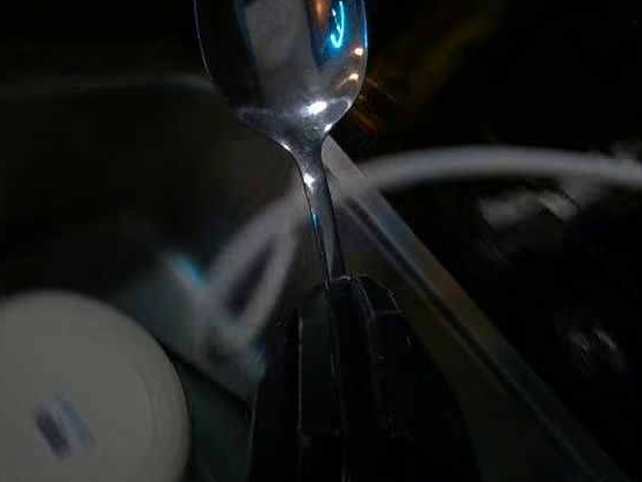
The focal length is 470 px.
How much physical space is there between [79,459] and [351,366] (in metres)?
0.29

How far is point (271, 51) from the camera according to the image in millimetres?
127

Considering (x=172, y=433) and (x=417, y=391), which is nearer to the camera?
(x=417, y=391)

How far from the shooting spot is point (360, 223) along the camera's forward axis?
1.152 feet

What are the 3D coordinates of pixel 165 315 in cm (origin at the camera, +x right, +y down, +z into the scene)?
(-14.2, 6.7, 42.6)

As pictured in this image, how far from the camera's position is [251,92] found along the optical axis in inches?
5.11

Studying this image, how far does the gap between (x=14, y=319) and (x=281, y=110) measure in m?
0.29

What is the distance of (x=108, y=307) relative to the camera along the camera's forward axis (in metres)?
0.36

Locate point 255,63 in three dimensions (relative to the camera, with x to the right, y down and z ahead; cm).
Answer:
(-1.8, -4.9, 12.7)

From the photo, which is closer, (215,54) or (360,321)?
(360,321)

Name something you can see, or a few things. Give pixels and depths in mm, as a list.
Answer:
- shiny metal spoon (287, 36): 126 mm

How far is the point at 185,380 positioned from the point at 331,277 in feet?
1.12

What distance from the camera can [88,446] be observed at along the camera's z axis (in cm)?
30.2

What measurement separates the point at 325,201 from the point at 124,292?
34.8 centimetres

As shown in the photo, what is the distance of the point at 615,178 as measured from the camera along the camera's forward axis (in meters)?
0.24

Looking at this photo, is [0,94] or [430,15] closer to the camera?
[0,94]

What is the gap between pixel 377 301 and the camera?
0.294 ft

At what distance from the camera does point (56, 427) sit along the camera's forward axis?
29.8 cm
